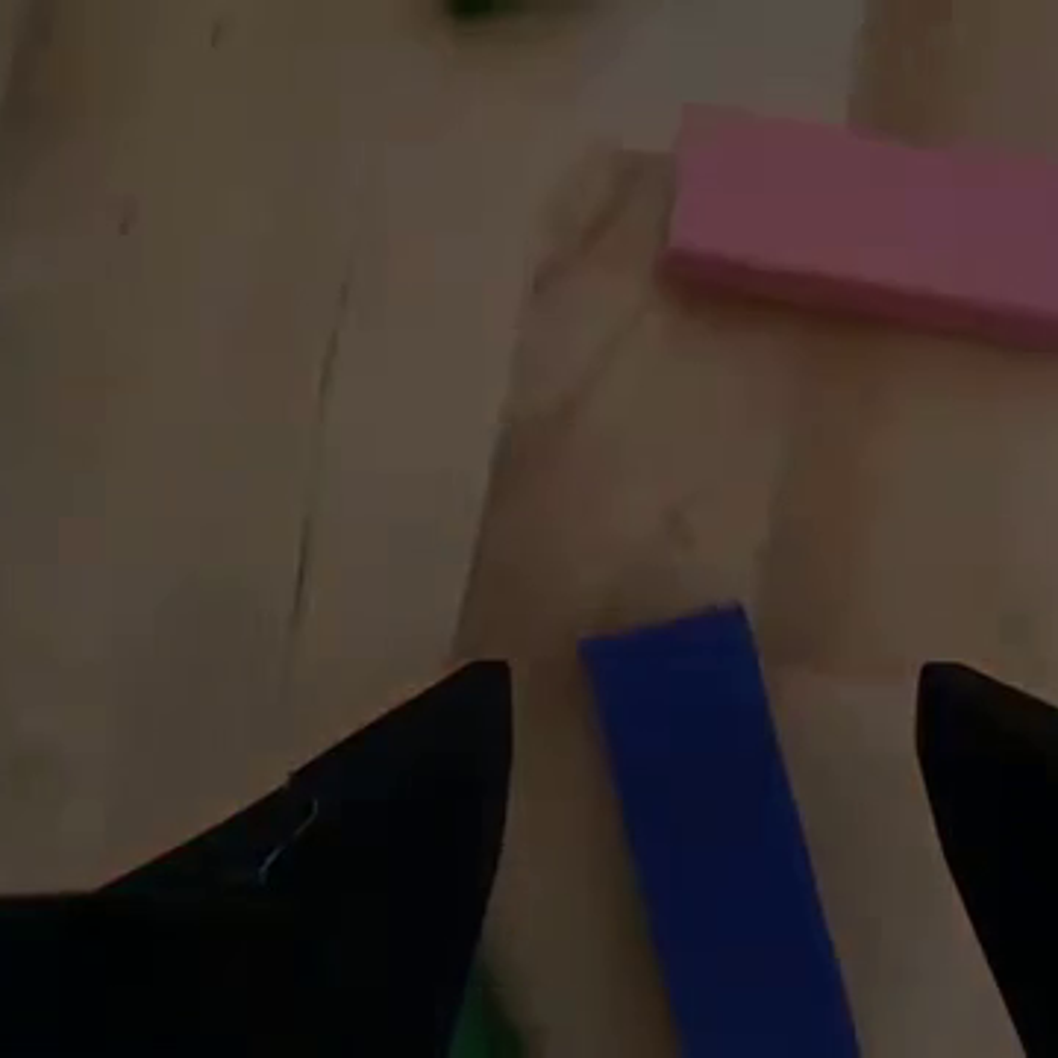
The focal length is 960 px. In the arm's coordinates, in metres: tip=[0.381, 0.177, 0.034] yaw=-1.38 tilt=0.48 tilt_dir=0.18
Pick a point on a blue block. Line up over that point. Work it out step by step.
Blue block: pixel (706, 809)
Going straight down, the gripper lands at: (704, 685)
Gap right in the picture ≈ 0.000 m
Gap up in the picture ≈ -0.017 m
Picture right, in the arm's axes = (cos(yaw), sin(yaw)) = (cos(-1.38), sin(-1.38)) = (0.190, -0.982)
Picture up, in the arm's axes = (-sin(yaw), cos(yaw)) = (0.982, 0.190)
Move = gap right × picture right + gap up × picture up = 0.000 × (0.190, -0.982) + (-0.017) × (0.982, 0.190) = (-0.017, -0.003) m
New position = tip + move = (0.381, 0.177) + (-0.017, -0.003) = (0.364, 0.174) m
Length of the move = √((-0.017)² + (-0.003)²) = 0.017 m
Lined up before moving (within 0.02 m)? 0.017 < 0.02, so yes
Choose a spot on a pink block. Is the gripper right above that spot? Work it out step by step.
Pink block: pixel (903, 218)
Going straight down, the gripper lands at: (704, 685)
Gap right in the picture ≈ 0.032 m
Gap up in the picture ≈ 0.072 m
Picture right, in the arm's axes = (cos(yaw), sin(yaw)) = (cos(-1.38), sin(-1.38)) = (0.190, -0.982)
Picture up, in the arm's axes = (-sin(yaw), cos(yaw)) = (0.982, 0.190)
Move = gap right × picture right + gap up × picture up = 0.032 × (0.190, -0.982) + 0.072 × (0.982, 0.190) = (0.077, -0.018) m
New position = tip + move = (0.381, 0.177) + (0.077, -0.018) = (0.458, 0.159) m
Length of the move = √(0.077² + (-0.018)²) = 0.079 m
Lined up (within 0.02 m)? 0.079 ≥ 0.02, so no
